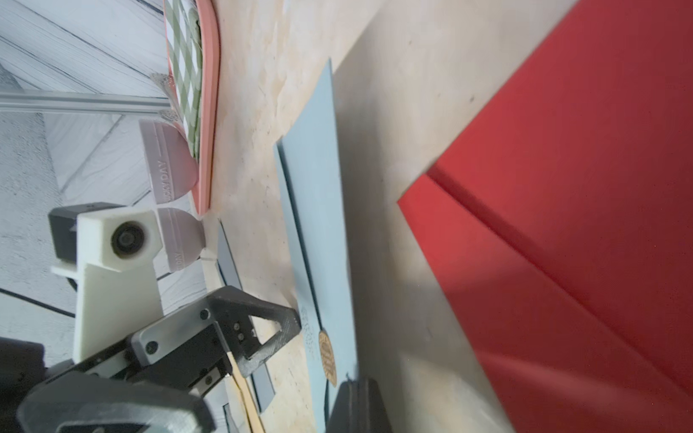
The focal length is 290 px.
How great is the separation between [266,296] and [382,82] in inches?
8.14

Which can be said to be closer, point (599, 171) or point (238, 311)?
point (599, 171)

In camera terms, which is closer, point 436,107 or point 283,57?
point 436,107

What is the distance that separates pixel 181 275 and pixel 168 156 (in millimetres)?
408

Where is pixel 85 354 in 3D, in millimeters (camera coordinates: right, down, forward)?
(-141, 70, 161)

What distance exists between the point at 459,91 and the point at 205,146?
1.046ft

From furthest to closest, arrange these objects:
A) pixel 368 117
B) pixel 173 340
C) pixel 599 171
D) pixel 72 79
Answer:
pixel 72 79, pixel 173 340, pixel 368 117, pixel 599 171

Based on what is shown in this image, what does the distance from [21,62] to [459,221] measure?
78.9cm

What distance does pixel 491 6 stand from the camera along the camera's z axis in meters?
0.06

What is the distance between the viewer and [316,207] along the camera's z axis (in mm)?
116

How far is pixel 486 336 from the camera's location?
0.242 feet

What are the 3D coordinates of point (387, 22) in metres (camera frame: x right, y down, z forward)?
(0.013, -0.055, 0.088)

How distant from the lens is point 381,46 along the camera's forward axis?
0.301 feet

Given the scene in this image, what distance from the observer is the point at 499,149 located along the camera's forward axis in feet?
0.21

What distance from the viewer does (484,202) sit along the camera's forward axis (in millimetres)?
69

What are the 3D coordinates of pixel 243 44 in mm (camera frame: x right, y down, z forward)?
(-69, -109, 200)

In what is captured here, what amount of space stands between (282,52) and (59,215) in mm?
143

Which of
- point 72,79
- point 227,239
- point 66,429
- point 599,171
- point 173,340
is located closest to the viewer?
point 599,171

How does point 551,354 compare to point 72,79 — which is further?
point 72,79

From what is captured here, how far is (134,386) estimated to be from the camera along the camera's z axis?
125 mm

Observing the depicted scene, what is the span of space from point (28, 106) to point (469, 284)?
85.8 centimetres

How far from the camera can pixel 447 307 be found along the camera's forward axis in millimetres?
85

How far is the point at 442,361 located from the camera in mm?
89
